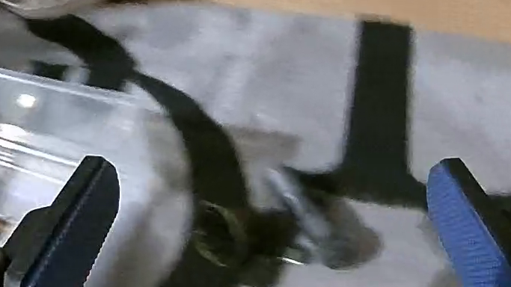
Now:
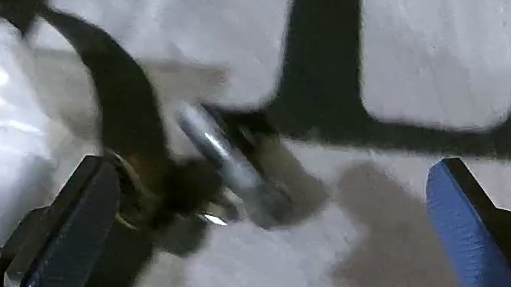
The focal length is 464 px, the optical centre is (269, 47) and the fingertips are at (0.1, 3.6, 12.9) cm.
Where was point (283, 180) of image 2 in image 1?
[348, 230]
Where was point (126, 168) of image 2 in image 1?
[224, 218]
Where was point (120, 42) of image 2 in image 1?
[205, 108]
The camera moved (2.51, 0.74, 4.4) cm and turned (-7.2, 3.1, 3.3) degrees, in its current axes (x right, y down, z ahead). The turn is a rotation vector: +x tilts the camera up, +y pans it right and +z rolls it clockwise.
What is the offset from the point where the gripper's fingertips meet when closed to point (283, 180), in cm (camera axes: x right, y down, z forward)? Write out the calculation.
Match in image 1: (348, 230)
Lens distortion: too large to triangulate
Depth ≈ 18.1 cm
Right of the camera = (x - centre x) × depth / focal length = (283 - 269) × 18.1 / 464 = 0.5 cm
Down from the camera = (y - centre y) × depth / focal length = (180 - 47) × 18.1 / 464 = 5.2 cm
From the fingertips = (right, down, depth) - fingertips = (0.5, 5.2, 18.1) - (0.1, 3.6, 12.9) = (0.4, 1.6, 5.2) cm
Between the fingers? no
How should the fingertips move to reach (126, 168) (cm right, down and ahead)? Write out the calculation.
Match in image 1: (224, 218)
Lens distortion: too large to triangulate
Depth ≈ 15.5 cm
Right of the camera ≈ -5.1 cm
Down from the camera ≈ 4.3 cm
From the fingertips = (right, down, depth) - fingertips = (-5.1, 4.3, 15.5) - (0.1, 3.6, 12.9) = (-5.2, 0.7, 2.6) cm
Between the fingers? no
